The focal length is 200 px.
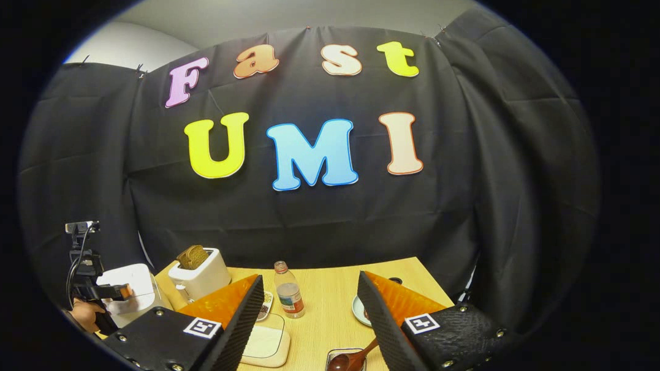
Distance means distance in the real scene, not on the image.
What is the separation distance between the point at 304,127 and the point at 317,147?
0.111 meters

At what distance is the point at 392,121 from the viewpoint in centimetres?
78.4

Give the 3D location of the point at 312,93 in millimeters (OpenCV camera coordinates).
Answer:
(-63, -446, 760)

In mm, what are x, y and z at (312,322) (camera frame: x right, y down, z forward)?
(-35, 430, 418)

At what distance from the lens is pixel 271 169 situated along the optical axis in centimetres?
76.9

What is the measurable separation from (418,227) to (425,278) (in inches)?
11.53

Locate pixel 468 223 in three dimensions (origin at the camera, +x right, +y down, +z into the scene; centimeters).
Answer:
(67.2, 19.5, 75.7)

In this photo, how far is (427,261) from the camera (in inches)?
31.53

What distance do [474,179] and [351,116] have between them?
66.5cm

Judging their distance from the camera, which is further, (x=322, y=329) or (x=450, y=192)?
(x=450, y=192)

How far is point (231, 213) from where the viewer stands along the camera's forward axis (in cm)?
76.7

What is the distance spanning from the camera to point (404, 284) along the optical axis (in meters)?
0.546

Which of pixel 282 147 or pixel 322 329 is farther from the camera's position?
pixel 282 147

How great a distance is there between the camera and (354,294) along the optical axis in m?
0.538

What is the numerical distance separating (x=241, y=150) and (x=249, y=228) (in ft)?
1.257

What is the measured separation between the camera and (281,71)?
2.425 feet

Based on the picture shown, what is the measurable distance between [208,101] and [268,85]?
29.7 centimetres

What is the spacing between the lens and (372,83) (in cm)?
77.2

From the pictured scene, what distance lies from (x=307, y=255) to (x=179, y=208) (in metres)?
0.660

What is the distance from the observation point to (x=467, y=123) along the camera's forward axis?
757mm

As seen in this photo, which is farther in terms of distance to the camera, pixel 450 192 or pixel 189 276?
pixel 450 192
